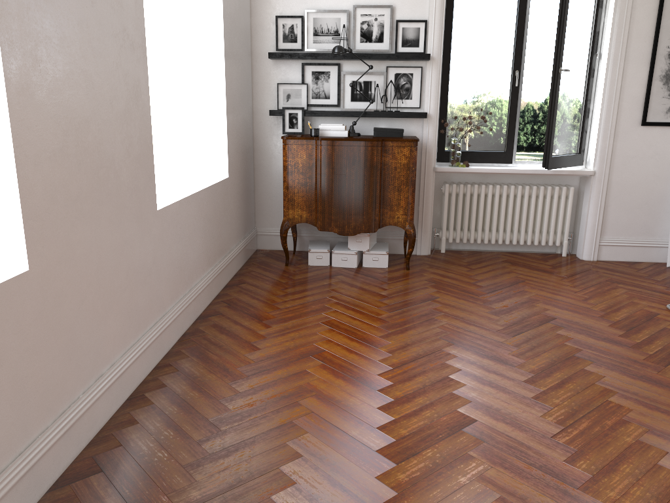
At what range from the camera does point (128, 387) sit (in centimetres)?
302

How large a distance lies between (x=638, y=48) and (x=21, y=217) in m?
5.43

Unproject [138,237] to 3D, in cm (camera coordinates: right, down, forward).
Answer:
(-106, -14, 311)

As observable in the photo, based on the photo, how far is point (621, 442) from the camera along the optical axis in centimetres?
268

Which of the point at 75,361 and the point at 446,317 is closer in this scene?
the point at 75,361

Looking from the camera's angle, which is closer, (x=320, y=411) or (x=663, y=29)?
(x=320, y=411)

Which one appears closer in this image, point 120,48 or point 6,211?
point 6,211

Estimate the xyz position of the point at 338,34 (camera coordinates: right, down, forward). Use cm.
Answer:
(3, -217, 550)

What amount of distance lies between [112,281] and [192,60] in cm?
256

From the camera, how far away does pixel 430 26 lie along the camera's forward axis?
213 inches

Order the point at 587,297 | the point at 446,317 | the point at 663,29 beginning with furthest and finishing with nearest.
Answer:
the point at 663,29, the point at 587,297, the point at 446,317

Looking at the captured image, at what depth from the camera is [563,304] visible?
455 cm

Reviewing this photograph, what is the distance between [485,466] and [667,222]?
4.40 meters

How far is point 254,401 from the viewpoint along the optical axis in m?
2.99

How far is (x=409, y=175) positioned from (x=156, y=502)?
3.68 metres

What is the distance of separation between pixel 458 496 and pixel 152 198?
2228 millimetres

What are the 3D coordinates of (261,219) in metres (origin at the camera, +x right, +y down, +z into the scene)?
(-0.77, -0.47, 6.06)

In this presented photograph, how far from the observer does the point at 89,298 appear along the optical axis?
2.60 meters

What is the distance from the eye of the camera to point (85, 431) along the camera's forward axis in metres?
2.57

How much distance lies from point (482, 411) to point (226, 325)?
1.87 m

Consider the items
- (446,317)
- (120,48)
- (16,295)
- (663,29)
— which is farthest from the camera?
(663,29)

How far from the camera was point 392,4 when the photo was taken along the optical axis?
5.42 meters

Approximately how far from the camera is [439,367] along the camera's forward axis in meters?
3.42
